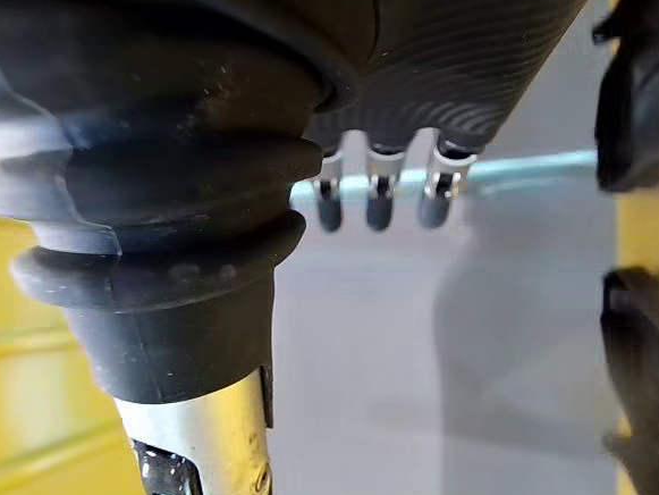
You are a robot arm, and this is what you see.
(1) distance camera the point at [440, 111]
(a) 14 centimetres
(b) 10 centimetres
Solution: (b)
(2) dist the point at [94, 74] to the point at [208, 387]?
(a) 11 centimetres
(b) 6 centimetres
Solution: (b)
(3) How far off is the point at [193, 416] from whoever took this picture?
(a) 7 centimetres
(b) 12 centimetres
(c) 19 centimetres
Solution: (a)
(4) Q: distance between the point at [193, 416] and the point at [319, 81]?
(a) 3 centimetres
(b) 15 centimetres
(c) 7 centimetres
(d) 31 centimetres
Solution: (c)
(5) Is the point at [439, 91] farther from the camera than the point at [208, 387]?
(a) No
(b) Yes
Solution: (b)
